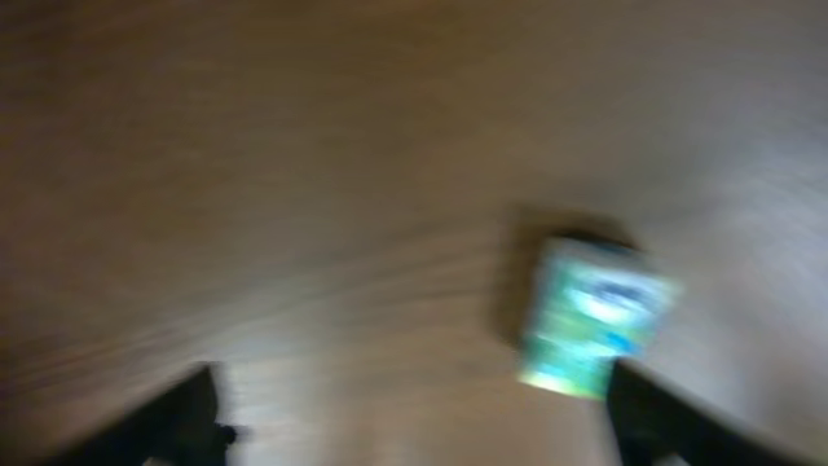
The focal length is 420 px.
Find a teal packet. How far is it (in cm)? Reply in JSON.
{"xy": [604, 297], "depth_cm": 17.9}
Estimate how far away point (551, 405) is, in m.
0.256
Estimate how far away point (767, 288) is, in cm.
21.6
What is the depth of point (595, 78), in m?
0.174
